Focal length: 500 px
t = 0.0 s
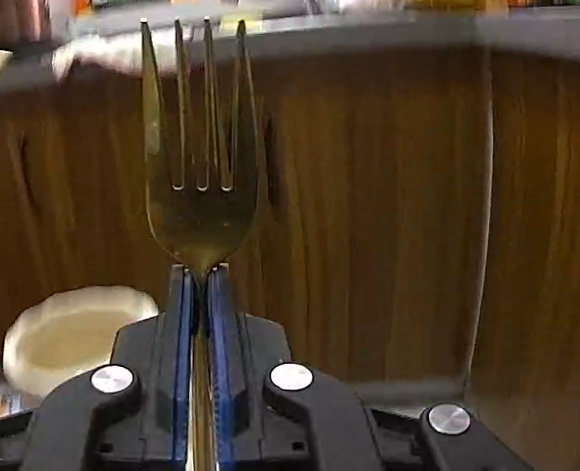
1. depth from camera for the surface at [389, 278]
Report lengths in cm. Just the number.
89.9
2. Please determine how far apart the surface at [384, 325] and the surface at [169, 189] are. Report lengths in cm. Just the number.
87.3
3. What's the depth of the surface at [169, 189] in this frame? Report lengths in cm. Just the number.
11.3
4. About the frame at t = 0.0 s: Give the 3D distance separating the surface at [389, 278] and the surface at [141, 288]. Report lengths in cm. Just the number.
46.7
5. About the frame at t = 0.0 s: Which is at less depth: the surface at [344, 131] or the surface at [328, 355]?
surface at [344, 131]
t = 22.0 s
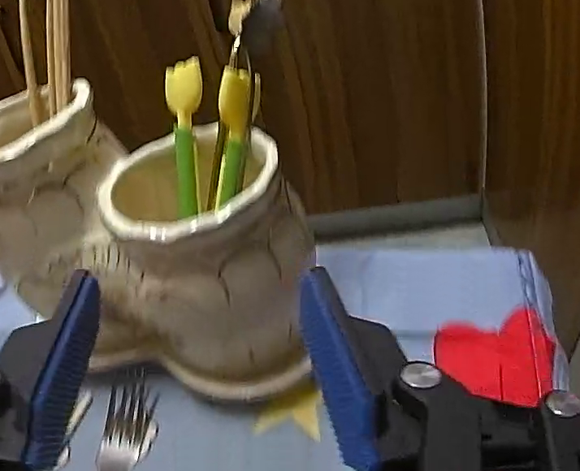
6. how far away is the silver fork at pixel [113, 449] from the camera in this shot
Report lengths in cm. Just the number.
23.7
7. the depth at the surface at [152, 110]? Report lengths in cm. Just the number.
87.3
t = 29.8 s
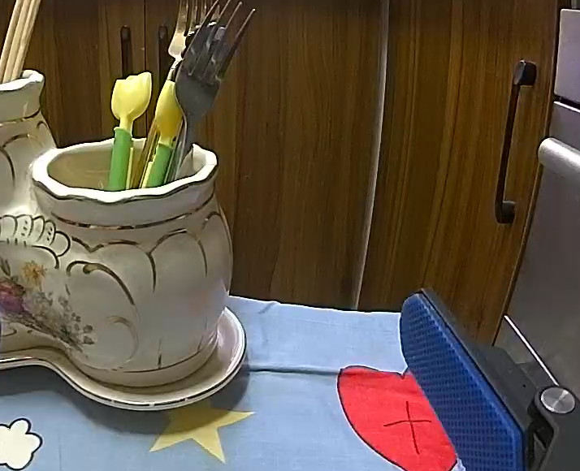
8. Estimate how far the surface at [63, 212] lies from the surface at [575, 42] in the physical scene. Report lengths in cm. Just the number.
38.0
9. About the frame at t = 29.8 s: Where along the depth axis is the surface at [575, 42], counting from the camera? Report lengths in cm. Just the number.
33.1
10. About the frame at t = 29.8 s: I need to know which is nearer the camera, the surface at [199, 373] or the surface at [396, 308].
surface at [199, 373]
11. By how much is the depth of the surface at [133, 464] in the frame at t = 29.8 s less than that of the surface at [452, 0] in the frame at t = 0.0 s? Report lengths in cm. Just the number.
81.4
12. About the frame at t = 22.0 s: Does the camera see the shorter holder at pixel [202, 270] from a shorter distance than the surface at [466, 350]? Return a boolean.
True
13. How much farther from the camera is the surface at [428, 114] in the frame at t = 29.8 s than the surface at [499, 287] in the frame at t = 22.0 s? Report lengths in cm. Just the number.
37.6
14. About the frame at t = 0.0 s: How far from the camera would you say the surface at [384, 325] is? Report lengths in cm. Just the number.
94.0
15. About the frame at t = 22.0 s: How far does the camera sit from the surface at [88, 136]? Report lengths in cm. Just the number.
21.1
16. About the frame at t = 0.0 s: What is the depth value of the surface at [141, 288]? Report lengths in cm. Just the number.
93.6
